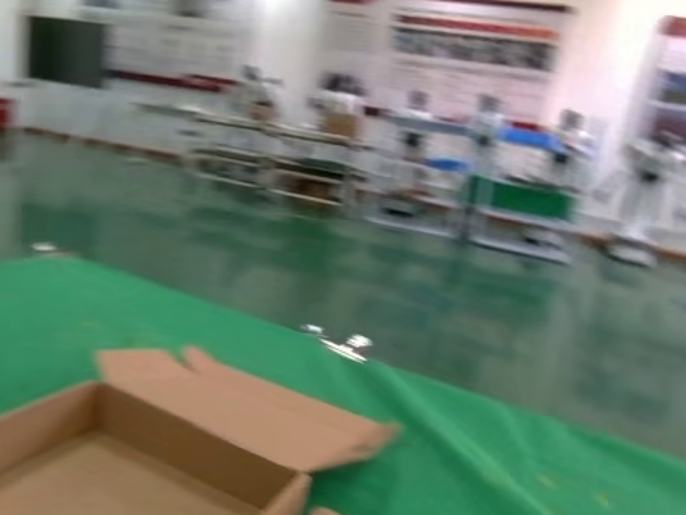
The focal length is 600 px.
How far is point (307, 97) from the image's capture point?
6.39 meters

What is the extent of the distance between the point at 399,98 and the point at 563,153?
1721mm

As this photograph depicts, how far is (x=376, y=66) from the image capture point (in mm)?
6196

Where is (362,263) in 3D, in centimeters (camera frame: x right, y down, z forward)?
(14.0, 5.0, 441.4)

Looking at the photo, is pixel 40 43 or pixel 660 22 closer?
pixel 660 22

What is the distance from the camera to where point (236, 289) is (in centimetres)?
342.2

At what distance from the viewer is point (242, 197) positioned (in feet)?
19.84

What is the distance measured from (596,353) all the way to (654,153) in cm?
305.2

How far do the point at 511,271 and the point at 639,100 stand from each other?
7.386ft

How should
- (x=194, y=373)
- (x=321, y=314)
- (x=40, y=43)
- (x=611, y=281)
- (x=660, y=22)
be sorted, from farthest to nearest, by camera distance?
(x=40, y=43) → (x=660, y=22) → (x=611, y=281) → (x=321, y=314) → (x=194, y=373)

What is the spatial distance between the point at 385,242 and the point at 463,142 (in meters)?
1.36

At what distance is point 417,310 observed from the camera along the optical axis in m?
3.57

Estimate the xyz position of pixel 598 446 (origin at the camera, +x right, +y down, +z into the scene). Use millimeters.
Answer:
(327, 244, 766)

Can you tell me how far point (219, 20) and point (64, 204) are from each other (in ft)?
9.43

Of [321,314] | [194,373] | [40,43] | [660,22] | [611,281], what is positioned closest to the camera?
[194,373]

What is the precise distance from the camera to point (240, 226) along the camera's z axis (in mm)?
4862

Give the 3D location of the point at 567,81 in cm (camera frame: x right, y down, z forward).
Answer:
(211.1, -164.9, 582.8)

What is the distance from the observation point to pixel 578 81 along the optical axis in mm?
5807

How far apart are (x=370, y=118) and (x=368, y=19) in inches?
40.29

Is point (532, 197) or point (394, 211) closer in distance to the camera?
point (532, 197)

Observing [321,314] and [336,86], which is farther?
[336,86]

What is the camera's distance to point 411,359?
285.2cm

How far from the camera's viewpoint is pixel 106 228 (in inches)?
165.08
